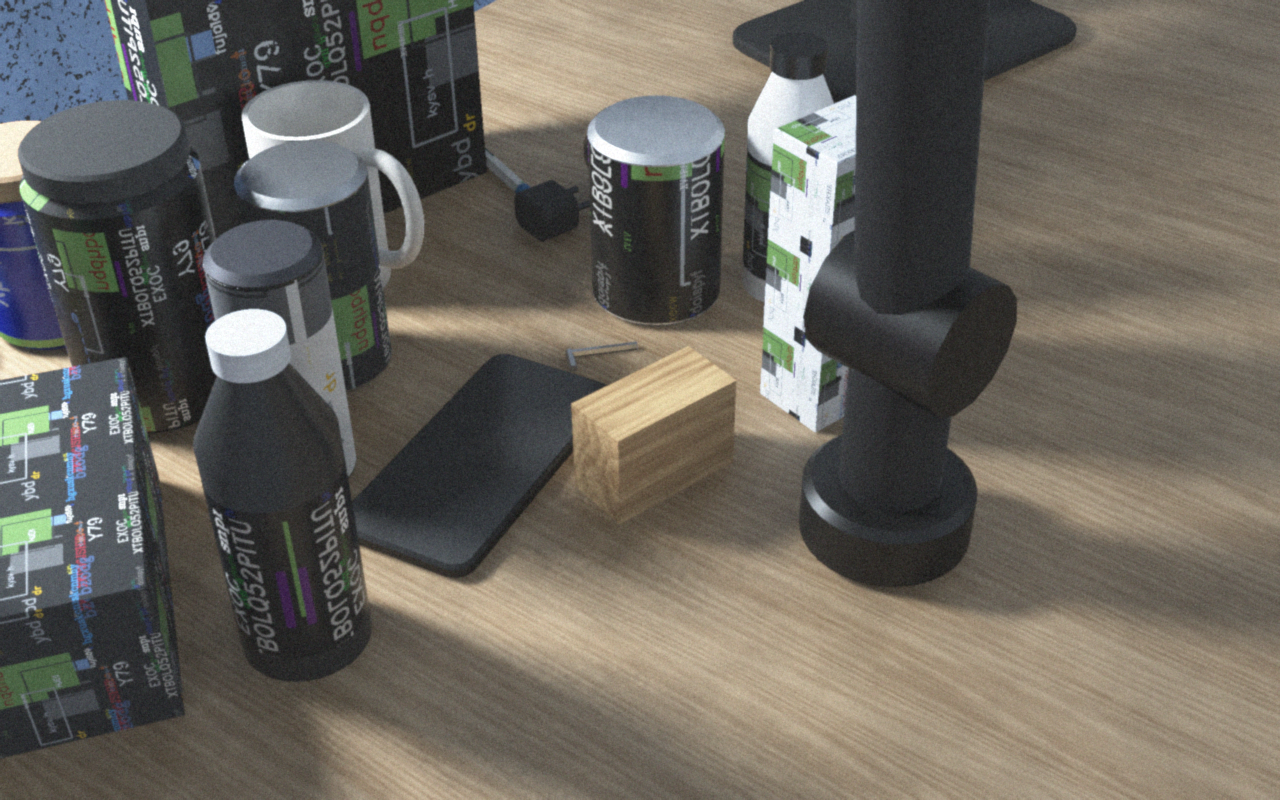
Prompt: what is distance between the jar at x=126, y=247 and the can at x=656, y=209
(Unit: centimeters) Reply in plain English.
Response: Between the jar at x=126, y=247 and the can at x=656, y=209, the distance is 26.9 cm.

Prompt: How far is the can at x=656, y=209 from me, looking through this camera? (Unit: centimeters) Reply in plain English.
Response: The distance between the camera and the can at x=656, y=209 comes out to 82.4 cm.

Prompt: Which has the lower depth value, the surface at x=455, y=144 or the block at x=653, y=433? Reply in plain English.
Response: Looking at the surface at x=455, y=144 and the block at x=653, y=433, the camera sits closer to the block at x=653, y=433.

